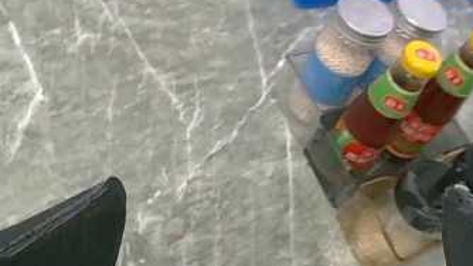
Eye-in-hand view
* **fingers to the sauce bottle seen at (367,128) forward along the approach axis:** 0.247 m
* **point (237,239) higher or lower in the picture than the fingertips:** lower
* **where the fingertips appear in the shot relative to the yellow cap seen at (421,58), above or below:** below
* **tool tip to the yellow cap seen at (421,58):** 0.324 m
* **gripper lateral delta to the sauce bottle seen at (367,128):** 0.061 m to the right
